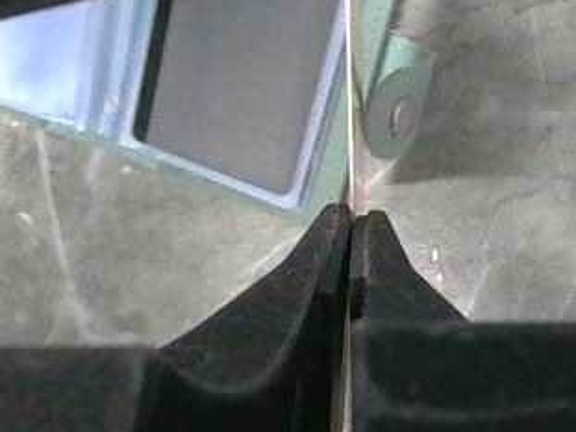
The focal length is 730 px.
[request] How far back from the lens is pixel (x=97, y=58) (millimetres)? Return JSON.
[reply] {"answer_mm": 229}
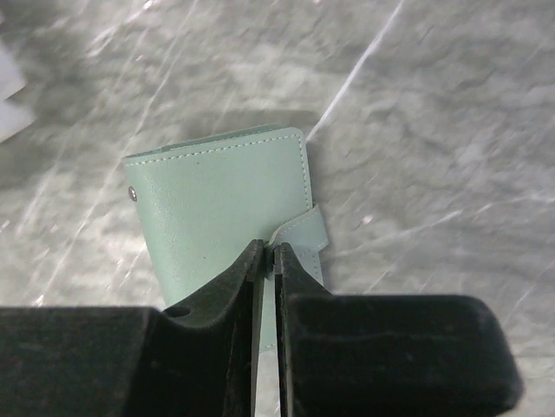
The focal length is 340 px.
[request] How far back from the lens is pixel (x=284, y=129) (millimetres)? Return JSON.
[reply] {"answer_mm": 154}
